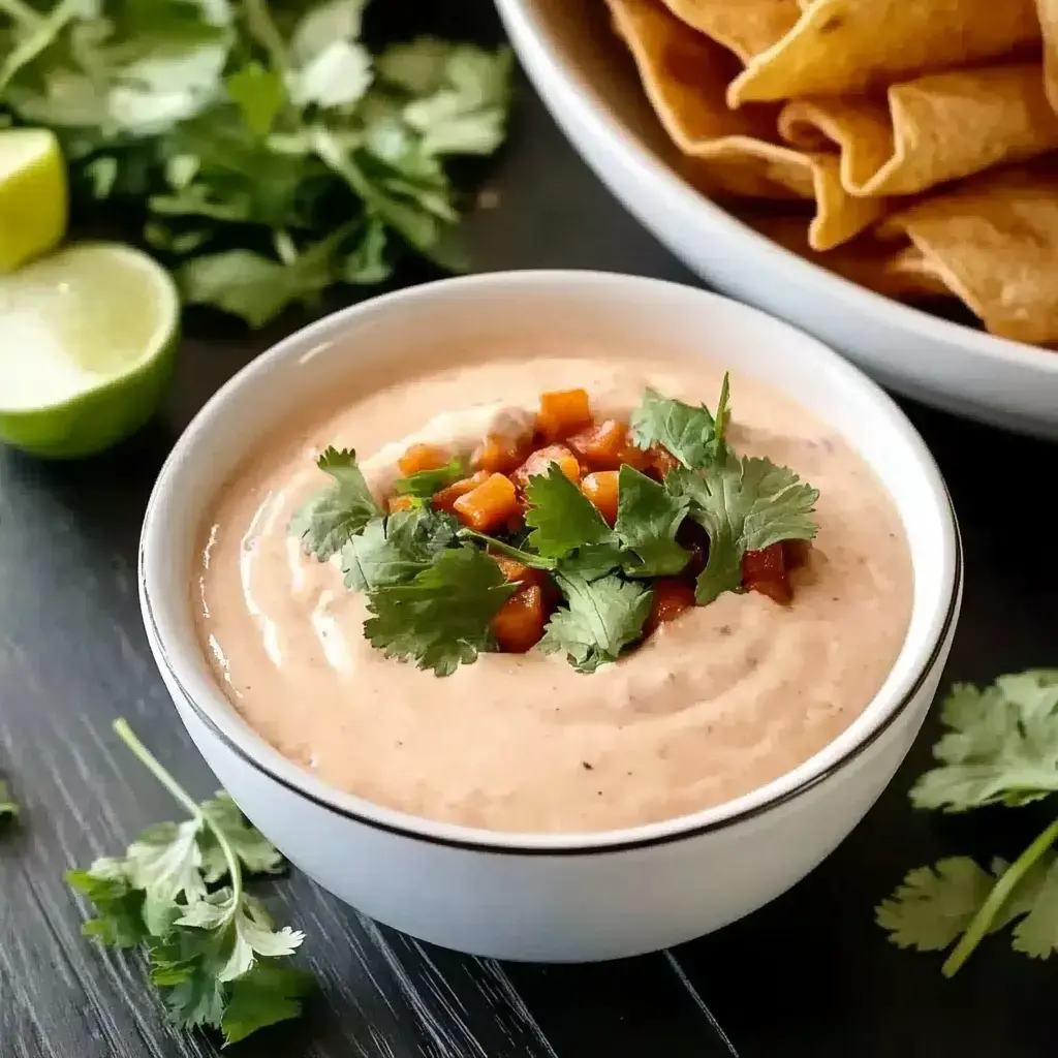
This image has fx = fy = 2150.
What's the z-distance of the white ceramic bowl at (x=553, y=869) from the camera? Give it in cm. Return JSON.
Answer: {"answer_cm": 33.0}
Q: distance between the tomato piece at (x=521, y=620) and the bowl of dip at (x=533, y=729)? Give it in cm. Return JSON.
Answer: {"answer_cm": 2.8}
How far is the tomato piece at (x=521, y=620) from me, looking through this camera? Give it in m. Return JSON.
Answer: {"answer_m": 0.369}
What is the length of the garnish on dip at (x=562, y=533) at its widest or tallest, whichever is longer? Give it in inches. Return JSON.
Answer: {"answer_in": 3.5}
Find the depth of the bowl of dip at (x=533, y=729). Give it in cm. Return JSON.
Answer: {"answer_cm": 34.6}
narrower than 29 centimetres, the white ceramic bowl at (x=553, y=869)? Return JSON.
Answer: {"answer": true}
